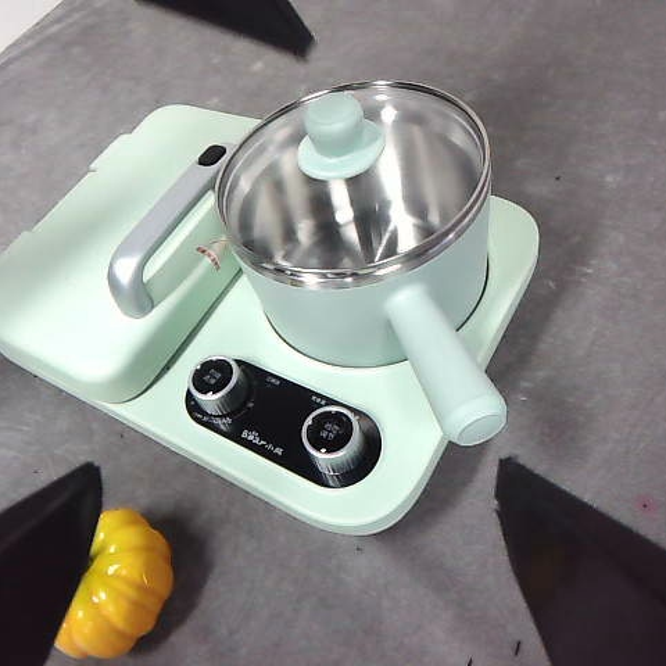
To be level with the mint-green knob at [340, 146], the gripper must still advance 0.24 meters.
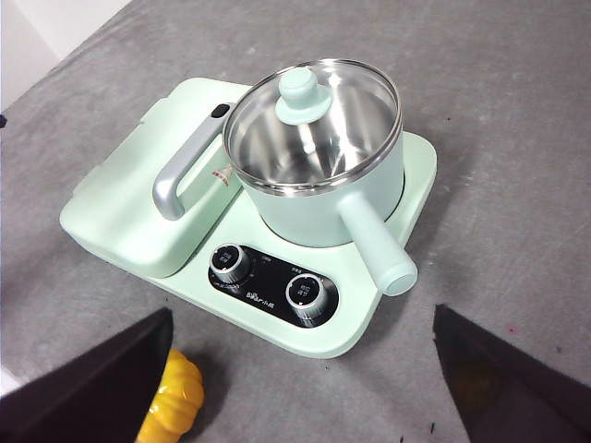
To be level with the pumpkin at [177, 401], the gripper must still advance 0.17 meters.
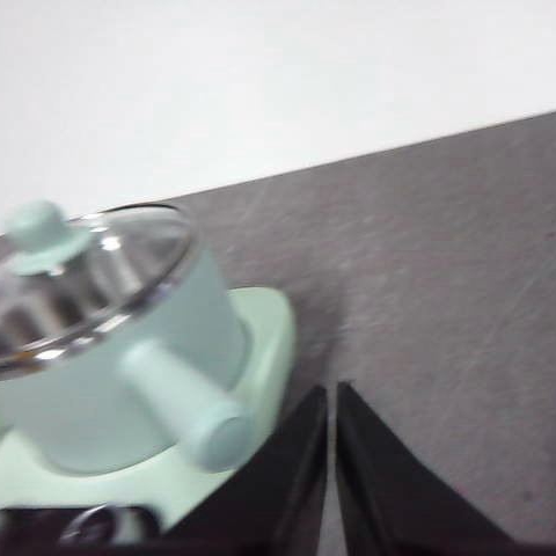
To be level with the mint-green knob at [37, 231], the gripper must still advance 0.17 meters.
